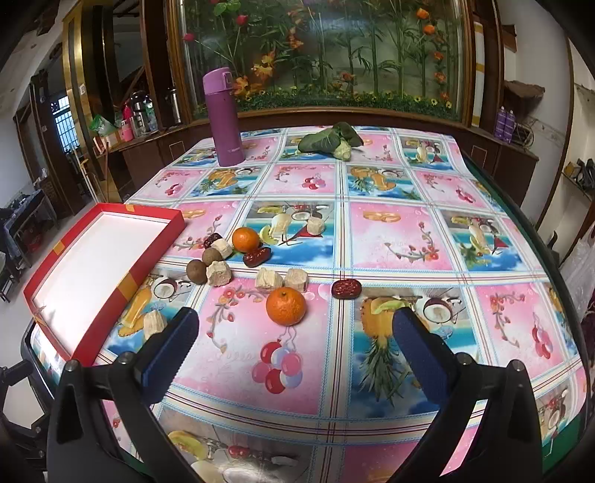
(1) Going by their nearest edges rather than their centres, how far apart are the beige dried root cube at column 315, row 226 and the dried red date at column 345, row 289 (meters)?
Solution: 0.084
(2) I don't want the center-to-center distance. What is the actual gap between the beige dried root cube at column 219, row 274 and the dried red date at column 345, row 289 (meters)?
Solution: 0.100
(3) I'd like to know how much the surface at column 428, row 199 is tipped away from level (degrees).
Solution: 0
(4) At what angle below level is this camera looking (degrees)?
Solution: 41
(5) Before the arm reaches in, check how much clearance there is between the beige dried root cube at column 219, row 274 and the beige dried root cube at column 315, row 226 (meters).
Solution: 0.104
